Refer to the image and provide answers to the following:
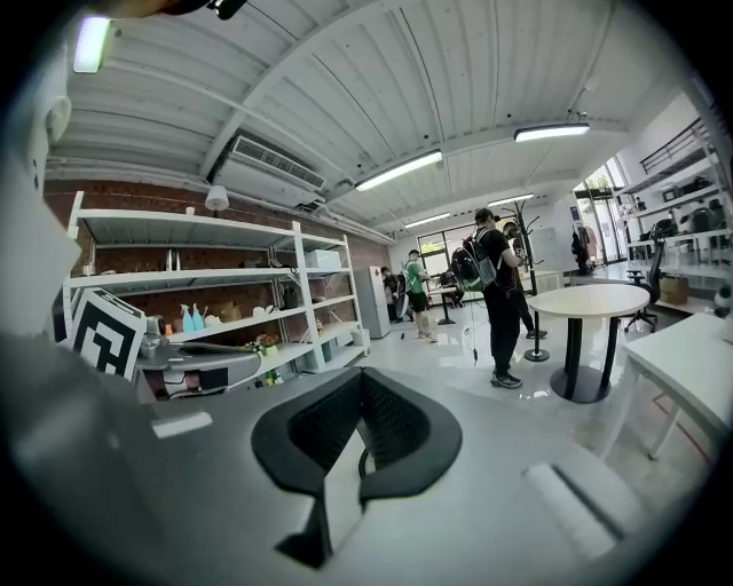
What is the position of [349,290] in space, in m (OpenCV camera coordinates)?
(-0.295, -0.002, 3.333)

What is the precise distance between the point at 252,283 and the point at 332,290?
1.38 m

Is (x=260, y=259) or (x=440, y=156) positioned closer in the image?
(x=440, y=156)

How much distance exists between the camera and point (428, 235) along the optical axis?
474.1 cm

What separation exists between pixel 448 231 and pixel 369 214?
2409 mm

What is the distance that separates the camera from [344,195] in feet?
7.63

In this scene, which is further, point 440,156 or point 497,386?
point 440,156

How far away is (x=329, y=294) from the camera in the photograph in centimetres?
274.2

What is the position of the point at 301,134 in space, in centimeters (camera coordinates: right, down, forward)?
(-62.5, -154.0, 131.7)

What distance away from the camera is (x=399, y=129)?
1.45 m

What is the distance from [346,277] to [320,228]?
1030mm

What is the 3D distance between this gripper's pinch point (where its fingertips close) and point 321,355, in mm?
1712

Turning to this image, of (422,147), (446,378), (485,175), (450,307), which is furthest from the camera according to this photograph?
(450,307)

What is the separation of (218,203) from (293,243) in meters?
0.94

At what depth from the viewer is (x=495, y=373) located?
115.9 centimetres

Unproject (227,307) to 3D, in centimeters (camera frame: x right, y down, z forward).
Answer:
(-112.6, 14.0, 120.1)

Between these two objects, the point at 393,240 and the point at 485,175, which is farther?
the point at 393,240

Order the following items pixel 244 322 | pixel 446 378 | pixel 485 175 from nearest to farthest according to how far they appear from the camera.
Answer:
pixel 244 322 → pixel 446 378 → pixel 485 175

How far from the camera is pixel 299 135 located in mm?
1323

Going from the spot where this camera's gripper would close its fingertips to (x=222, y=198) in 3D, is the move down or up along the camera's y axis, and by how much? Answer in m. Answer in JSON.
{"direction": "up", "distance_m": 0.772}

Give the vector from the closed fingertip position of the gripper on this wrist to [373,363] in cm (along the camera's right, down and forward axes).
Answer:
(12.0, 89.1, 203.0)

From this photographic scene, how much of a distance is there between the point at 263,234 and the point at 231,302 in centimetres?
67.0

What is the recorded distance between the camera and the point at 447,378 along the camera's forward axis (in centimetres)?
144.1

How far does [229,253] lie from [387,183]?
8.071 ft

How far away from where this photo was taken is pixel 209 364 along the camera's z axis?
0.10 meters

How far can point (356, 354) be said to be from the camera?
86.10 inches

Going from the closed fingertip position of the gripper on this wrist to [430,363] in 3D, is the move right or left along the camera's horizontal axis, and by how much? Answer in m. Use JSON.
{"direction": "right", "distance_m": 0.739}
